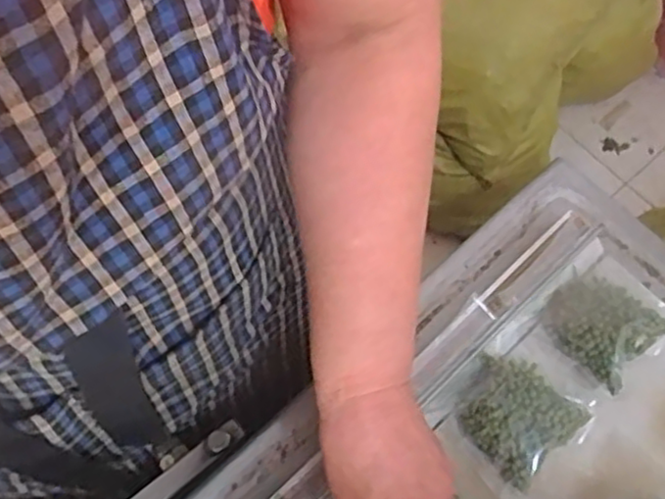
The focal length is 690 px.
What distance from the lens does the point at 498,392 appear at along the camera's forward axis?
0.483m

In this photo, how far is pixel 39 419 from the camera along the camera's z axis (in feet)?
1.242

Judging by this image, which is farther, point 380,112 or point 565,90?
point 565,90

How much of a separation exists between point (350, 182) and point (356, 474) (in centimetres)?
16.3

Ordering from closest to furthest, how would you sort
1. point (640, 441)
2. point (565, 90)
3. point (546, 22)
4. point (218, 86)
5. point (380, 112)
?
point (218, 86)
point (380, 112)
point (640, 441)
point (546, 22)
point (565, 90)

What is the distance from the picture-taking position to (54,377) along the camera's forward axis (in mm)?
368

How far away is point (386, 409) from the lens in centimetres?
38.9

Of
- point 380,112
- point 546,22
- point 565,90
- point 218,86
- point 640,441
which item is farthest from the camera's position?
point 565,90

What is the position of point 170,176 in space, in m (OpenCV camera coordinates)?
(-0.061, -0.028, 0.272)

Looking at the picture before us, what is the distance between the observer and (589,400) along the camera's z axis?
1.636 feet

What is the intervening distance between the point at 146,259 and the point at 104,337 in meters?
0.085

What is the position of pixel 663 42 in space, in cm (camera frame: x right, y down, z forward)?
(86.7, -54.1, 173.2)

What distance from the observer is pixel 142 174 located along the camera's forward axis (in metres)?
0.263

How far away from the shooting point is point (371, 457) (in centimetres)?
38.5

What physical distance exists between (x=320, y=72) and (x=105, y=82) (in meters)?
0.163

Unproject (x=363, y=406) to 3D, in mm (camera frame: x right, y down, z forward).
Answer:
(18, 89, 386)

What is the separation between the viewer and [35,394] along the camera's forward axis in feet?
1.244

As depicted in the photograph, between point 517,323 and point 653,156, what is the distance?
1.372 m

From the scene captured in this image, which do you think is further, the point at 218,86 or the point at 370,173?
the point at 370,173

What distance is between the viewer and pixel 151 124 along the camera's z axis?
254 millimetres

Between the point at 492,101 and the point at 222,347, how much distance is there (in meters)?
0.880

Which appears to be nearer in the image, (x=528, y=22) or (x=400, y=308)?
(x=400, y=308)

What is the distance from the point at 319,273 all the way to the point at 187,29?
0.175 meters
